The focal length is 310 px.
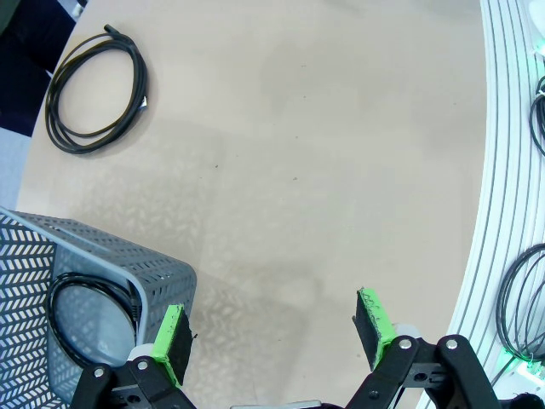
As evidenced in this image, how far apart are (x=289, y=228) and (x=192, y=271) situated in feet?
0.36

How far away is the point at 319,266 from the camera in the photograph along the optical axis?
30.4 cm

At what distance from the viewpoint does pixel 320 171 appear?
308 mm

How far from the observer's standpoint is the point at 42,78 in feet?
1.92

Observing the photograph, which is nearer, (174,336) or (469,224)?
(174,336)

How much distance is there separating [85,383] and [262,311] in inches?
9.58

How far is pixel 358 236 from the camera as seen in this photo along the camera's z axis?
0.30 m

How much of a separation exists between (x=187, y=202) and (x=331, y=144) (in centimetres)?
16.3

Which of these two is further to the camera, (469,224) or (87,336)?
(87,336)

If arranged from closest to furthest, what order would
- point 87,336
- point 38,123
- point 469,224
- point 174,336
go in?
1. point 174,336
2. point 469,224
3. point 87,336
4. point 38,123

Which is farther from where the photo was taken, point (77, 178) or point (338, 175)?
point (77, 178)

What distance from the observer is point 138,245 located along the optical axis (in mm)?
311

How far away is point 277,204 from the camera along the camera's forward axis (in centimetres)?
31.1

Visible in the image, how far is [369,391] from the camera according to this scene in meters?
0.07

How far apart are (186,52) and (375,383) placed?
37.3cm

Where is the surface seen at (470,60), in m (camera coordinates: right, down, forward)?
(0.246, -0.183, 0.296)

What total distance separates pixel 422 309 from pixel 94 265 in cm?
37.9

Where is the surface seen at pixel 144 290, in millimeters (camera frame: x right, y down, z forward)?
(-85, 54, 188)

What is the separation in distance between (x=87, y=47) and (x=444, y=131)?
19.09 inches

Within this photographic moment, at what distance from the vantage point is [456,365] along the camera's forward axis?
75 millimetres

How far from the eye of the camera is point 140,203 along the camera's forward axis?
0.33 meters

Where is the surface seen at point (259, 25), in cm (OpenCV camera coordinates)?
(-1.6, -21.8, 32.2)

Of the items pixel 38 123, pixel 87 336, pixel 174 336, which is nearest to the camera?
pixel 174 336
